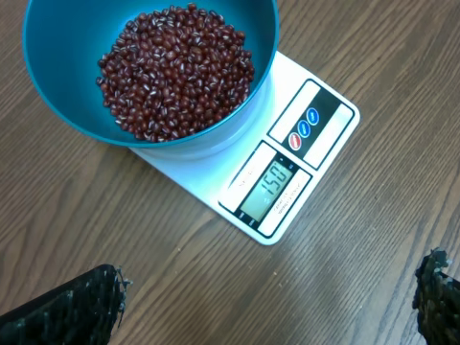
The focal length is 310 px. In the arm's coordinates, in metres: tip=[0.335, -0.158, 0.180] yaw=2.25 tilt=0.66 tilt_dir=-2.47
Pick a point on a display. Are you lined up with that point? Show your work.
Display: at (265, 192)
Where the gripper would land if lowered vertically: (269, 253)
Error right in the image ≈ -0.004 m
Error up in the image ≈ 0.052 m
Image right, in the arm's axes = (cos(yaw), sin(yaw)) = (cos(2.25), sin(2.25)) = (-0.628, 0.778)
Image up, in the arm's axes = (-sin(yaw), cos(yaw)) = (-0.778, -0.628)
Move = error right × image right + error up × image up = -0.004 × (-0.628, 0.778) + 0.052 × (-0.778, -0.628) = (-0.038, -0.036) m
Goal = tip + move = (0.335, -0.158) + (-0.038, -0.036) = (0.297, -0.194) m
Distance to move = √((-0.038)² + (-0.036)²) = 0.052 m
Lined up (within 0.02 m)? 0.052 ≥ 0.02, so no
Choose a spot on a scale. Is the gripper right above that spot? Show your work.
Scale: at (250, 168)
Where the gripper would land if lowered vertically: (269, 253)
Error right in the image ≈ -0.018 m
Error up in the image ≈ 0.072 m
Image right, in the arm's axes = (cos(yaw), sin(yaw)) = (cos(2.25), sin(2.25)) = (-0.628, 0.778)
Image up, in the arm's axes = (-sin(yaw), cos(yaw)) = (-0.778, -0.628)
Move = error right × image right + error up × image up = -0.018 × (-0.628, 0.778) + 0.072 × (-0.778, -0.628) = (-0.045, -0.059) m
Goal = tip + move = (0.335, -0.158) + (-0.045, -0.059) = (0.290, -0.217) m
Distance to move = √((-0.045)² + (-0.059)²) = 0.074 m
Lined up (within 0.02 m)? 0.074 ≥ 0.02, so no
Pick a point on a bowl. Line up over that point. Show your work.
Bowl: at (74, 28)
Where the gripper would land if lowered vertically: (269, 253)
Error right in the image ≈ -0.150 m
Error up in the image ≈ 0.166 m
Image right, in the arm's axes = (cos(yaw), sin(yaw)) = (cos(2.25), sin(2.25)) = (-0.628, 0.778)
Image up, in the arm's axes = (-sin(yaw), cos(yaw)) = (-0.778, -0.628)
Move = error right × image right + error up × image up = -0.150 × (-0.628, 0.778) + 0.166 × (-0.778, -0.628) = (-0.035, -0.221) m
Goal = tip + move = (0.335, -0.158) + (-0.035, -0.221) = (0.300, -0.379) m
Distance to move = √((-0.035)² + (-0.221)²) = 0.224 m
Lined up before the move (within 0.02 m)? 0.224 ≥ 0.02, so no
